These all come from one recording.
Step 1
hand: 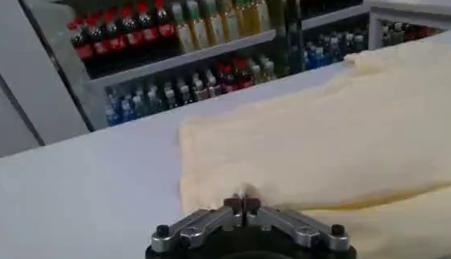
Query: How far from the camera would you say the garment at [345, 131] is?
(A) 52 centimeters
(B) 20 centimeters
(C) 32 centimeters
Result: (C) 32 centimeters
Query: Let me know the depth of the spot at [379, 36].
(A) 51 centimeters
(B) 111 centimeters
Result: (B) 111 centimeters
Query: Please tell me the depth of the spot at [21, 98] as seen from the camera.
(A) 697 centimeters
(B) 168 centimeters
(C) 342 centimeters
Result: (B) 168 centimeters
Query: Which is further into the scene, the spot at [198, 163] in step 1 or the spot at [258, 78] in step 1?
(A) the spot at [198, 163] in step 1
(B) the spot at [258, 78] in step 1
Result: (B) the spot at [258, 78] in step 1
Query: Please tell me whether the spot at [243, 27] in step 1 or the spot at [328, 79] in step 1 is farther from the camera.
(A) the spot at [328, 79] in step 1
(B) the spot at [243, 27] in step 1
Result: (B) the spot at [243, 27] in step 1
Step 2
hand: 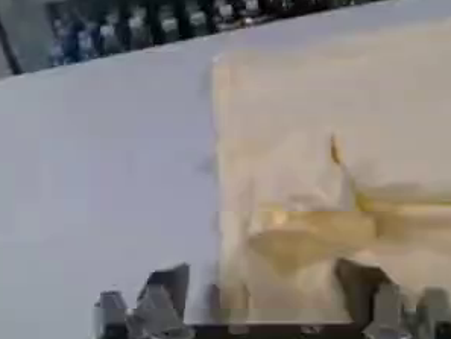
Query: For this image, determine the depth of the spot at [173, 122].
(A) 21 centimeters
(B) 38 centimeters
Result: (B) 38 centimeters
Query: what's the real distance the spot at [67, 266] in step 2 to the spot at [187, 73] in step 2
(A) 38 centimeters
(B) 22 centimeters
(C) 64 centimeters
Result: (B) 22 centimeters
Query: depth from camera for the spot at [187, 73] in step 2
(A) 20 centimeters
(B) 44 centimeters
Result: (B) 44 centimeters
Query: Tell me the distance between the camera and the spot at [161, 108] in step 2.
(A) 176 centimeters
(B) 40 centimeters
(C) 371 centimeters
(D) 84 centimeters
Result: (B) 40 centimeters
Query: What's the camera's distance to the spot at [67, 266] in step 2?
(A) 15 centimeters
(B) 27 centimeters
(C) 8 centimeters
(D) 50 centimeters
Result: (B) 27 centimeters
